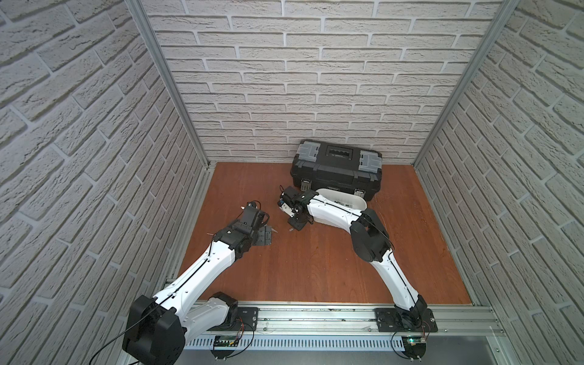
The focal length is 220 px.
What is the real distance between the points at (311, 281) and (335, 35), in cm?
90.3
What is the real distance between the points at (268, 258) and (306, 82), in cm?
74.0
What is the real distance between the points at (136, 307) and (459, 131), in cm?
120.2
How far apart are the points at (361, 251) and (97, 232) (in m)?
0.717
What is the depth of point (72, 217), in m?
0.526
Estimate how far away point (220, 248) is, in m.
0.540
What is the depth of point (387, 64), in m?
0.858
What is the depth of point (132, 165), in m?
0.711
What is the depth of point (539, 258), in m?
0.619
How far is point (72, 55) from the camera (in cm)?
52.0
